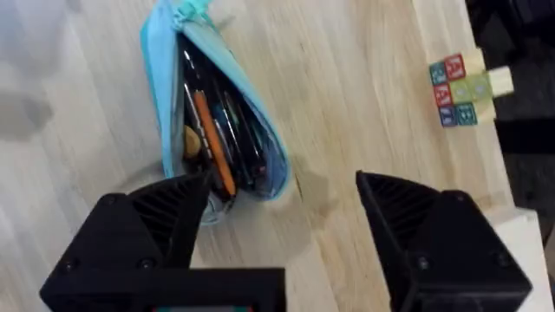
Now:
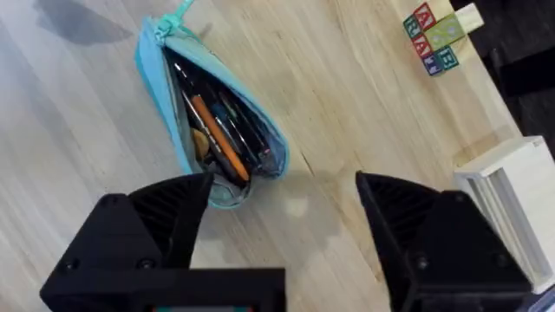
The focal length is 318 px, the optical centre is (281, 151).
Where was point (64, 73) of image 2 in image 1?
[56, 27]
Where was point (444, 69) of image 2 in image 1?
[459, 124]
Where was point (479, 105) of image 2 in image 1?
[482, 167]
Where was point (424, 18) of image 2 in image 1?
[453, 68]
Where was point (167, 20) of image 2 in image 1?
[191, 4]
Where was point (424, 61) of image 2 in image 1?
[440, 109]
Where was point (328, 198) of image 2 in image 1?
[311, 229]
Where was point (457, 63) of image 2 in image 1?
[475, 122]
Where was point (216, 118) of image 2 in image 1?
[215, 120]
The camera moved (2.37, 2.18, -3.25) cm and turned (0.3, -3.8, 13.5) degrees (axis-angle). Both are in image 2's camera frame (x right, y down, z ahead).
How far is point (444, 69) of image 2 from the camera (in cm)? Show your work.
Match in image 1: (459, 124)
Lens distortion: small
With the camera's turn undone = (459, 124) rotated by (-0.3, 3.8, -13.5) degrees = (476, 80)
Parallax in x = 476 − 444 = 32 px
Pixels from centre = 476 − 281 = 195 px
Depth = (focal length × move right − pixels from centre × move ahead) ÷ parallax = (318 × 2.37 − 195 × (-3.25)) ÷ 32 = (753.66 − (-633.75)) ÷ 32 = 1387.41 ÷ 32 = 43.4 cm
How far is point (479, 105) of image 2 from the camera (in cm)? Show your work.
Match in image 1: (482, 167)
Lens distortion: small
With the camera's turn undone = (482, 167) rotated by (-0.3, 3.8, -13.5) degrees = (511, 117)
Parallax in x = 511 − 479 = 32 px
Pixels from centre = 511 − 281 = 230 px
Depth = (focal length × move right − pixels from centre × move ahead) ÷ parallax = (318 × 2.37 − 230 × (-3.25)) ÷ 32 = (753.66 − (-747.5)) ÷ 32 = 1501.16 ÷ 32 = 46.9 cm
